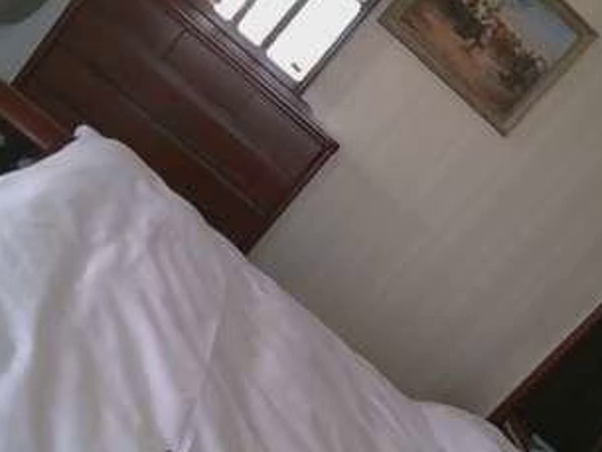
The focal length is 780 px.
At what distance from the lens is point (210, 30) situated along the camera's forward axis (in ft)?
10.205

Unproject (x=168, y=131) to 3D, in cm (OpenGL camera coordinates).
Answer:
(-53.2, 37.8, -318.8)

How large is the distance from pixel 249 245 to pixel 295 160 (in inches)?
15.95

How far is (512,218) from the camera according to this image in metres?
3.759

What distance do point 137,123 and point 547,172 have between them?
1917 mm

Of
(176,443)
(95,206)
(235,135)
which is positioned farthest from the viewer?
(235,135)

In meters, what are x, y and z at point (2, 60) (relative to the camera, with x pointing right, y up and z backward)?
(-1.279, 0.708, -3.412)

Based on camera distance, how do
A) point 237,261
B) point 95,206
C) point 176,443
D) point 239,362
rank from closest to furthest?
point 176,443 → point 239,362 → point 95,206 → point 237,261

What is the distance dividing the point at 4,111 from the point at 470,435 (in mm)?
1246

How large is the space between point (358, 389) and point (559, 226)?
252.9cm

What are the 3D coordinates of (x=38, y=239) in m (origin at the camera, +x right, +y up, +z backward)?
(-0.354, -0.020, -1.055)

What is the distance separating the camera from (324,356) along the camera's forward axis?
5.043 feet

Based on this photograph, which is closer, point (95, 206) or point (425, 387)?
point (95, 206)

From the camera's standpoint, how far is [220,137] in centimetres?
319.7

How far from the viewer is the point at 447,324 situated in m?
3.859

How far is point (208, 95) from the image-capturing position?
3.163 metres

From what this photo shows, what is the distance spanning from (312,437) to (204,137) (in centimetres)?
219.3

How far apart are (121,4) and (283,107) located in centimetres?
73.3

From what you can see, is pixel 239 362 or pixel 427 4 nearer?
pixel 239 362

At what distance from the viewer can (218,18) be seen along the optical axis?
11.117 ft

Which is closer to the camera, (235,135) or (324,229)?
(235,135)

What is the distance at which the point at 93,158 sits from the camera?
153.0cm

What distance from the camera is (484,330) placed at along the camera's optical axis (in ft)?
12.701
